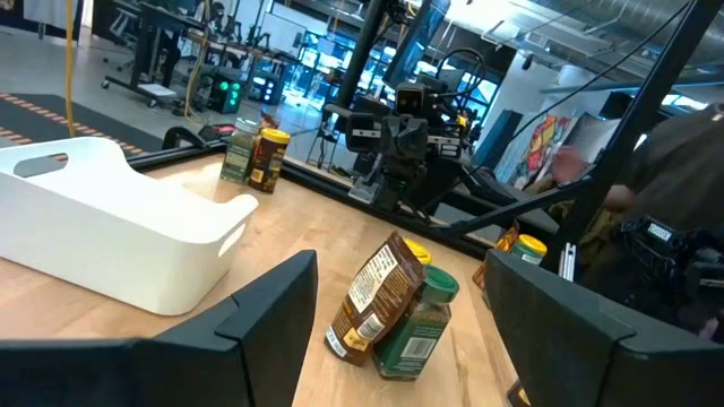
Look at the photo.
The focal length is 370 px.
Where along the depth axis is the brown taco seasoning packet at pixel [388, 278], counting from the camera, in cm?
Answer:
33.1 centimetres
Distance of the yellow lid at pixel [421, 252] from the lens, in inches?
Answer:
14.1 inches
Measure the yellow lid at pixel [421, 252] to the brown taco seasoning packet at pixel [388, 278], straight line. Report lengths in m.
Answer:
0.048 metres
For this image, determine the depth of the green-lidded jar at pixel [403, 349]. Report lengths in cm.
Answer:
33.6 centimetres
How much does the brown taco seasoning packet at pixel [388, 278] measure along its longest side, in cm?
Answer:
12.1 centimetres
